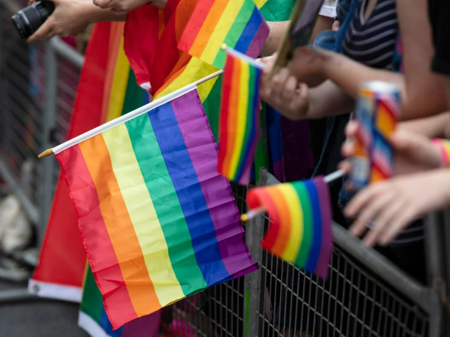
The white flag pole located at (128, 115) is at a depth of 200 cm.
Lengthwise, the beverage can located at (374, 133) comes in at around 15 cm.
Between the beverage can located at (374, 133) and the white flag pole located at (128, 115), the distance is 65 cm.
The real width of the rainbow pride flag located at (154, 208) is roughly 38 cm.
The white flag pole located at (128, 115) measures 1 cm across.
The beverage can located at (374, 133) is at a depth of 148 cm.
